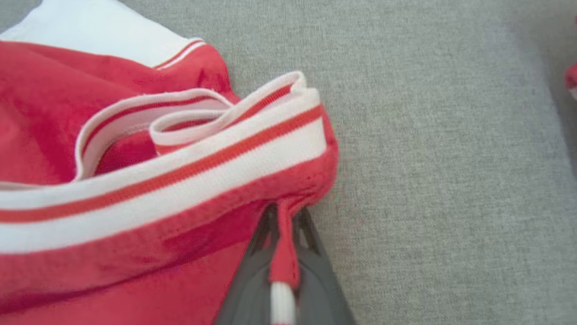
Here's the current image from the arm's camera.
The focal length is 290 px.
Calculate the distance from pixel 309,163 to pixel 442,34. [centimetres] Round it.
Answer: 13 centimetres
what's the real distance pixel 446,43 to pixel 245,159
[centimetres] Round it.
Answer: 14 centimetres
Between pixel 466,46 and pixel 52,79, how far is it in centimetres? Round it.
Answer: 20 centimetres
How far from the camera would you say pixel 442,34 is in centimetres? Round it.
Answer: 17 centimetres
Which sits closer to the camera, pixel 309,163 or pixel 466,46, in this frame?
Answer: pixel 309,163
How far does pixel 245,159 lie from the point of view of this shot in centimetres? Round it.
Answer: 10 centimetres
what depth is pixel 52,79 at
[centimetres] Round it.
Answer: 13 centimetres
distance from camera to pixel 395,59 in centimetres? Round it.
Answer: 16 centimetres
